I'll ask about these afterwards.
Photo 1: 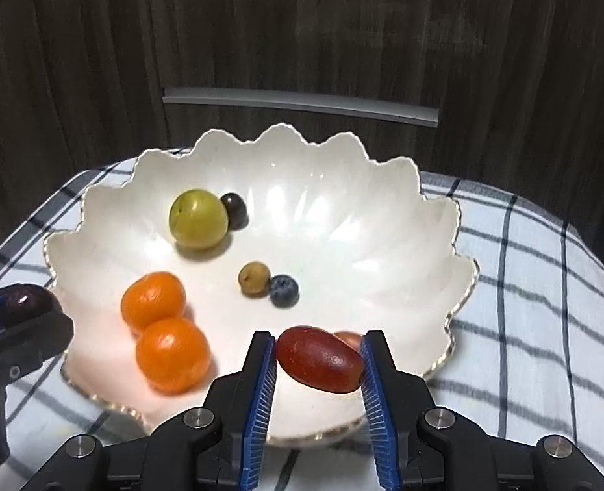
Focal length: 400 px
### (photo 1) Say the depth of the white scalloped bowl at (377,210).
31.4 cm

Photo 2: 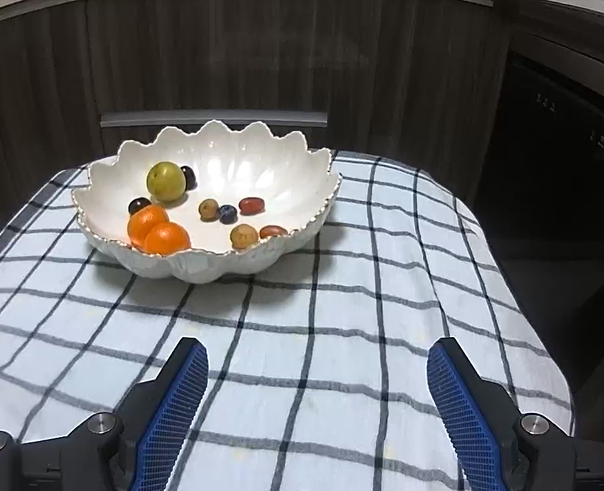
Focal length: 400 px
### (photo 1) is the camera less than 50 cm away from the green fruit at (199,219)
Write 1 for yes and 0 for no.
1

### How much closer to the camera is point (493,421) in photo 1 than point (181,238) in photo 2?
15.1 cm

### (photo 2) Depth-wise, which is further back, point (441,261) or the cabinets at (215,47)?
The cabinets at (215,47)

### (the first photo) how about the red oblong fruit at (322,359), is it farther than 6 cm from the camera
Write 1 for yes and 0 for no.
1

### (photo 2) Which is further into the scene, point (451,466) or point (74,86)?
Point (74,86)

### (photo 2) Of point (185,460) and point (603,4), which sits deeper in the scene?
Point (603,4)

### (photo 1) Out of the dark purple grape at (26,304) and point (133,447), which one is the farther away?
The dark purple grape at (26,304)

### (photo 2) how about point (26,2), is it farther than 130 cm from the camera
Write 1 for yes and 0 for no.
0

